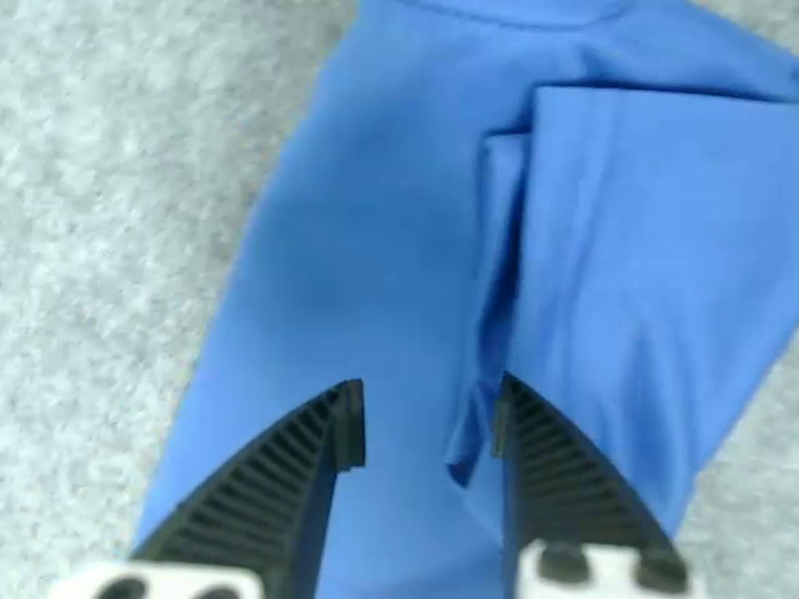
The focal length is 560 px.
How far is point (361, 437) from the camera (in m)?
0.12
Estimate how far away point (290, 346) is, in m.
0.16
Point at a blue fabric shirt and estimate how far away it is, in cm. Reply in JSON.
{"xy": [544, 190], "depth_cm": 12.1}
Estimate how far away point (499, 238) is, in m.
0.13
